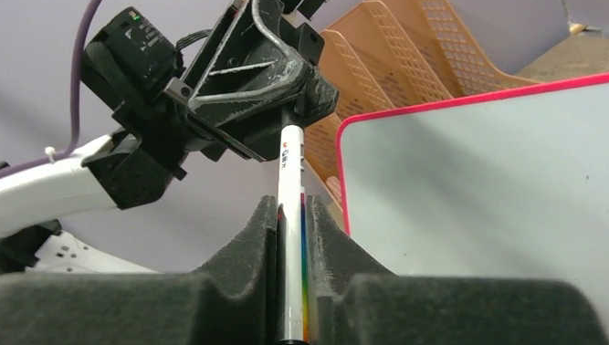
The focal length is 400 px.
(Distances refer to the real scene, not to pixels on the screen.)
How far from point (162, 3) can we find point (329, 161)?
386mm

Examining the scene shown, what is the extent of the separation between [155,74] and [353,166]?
0.619 ft

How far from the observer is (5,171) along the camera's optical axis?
40.2cm

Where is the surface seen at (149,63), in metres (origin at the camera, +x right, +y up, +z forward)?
(-0.115, 0.081, 0.288)

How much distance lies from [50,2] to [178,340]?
28.01 inches

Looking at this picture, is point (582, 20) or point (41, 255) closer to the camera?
point (41, 255)

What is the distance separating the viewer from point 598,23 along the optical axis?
70.5cm

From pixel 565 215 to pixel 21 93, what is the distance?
2.407ft

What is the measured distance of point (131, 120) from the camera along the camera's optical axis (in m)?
0.315

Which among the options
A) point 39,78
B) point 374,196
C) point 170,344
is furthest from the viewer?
point 39,78

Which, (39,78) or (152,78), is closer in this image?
(152,78)

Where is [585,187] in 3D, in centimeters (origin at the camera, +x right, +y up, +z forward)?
(15.6, -0.8, 22.2)

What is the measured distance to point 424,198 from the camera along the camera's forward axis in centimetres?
30.8

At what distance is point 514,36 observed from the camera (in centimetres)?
75.8

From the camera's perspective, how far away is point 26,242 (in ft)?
1.455

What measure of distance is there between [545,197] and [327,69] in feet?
1.572

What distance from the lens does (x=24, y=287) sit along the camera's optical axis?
0.033 meters

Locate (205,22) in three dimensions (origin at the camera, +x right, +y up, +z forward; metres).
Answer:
(-0.161, 0.245, 0.636)

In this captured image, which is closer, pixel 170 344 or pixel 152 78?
pixel 170 344

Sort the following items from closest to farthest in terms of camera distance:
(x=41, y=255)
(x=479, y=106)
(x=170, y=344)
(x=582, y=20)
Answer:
(x=170, y=344) → (x=479, y=106) → (x=41, y=255) → (x=582, y=20)

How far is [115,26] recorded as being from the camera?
10.95 inches

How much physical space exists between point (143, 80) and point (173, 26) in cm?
39.0

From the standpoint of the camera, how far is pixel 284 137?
0.563ft
